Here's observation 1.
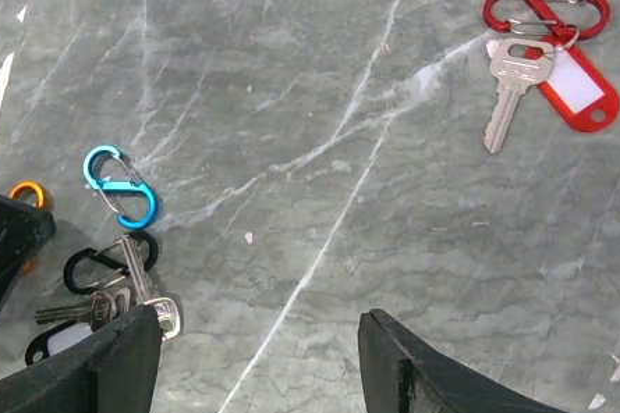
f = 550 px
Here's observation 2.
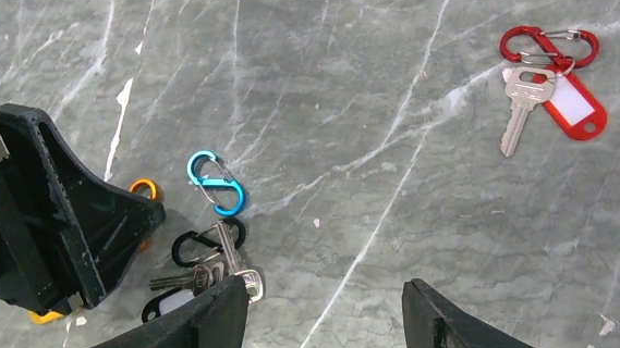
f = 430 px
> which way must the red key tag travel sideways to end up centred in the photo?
left
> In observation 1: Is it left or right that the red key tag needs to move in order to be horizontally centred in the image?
left
